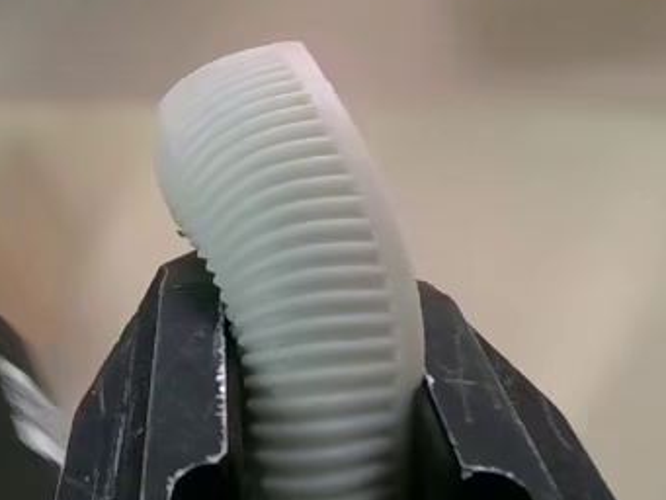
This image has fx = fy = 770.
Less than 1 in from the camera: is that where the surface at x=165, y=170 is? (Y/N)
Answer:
N
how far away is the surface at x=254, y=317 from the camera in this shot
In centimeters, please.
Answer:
The depth is 6.7 cm.
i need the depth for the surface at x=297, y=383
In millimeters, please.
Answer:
Maybe 66 mm.
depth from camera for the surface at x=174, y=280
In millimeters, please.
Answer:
I'd say 74 mm.
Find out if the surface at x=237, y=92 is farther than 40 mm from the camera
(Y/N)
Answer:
Y
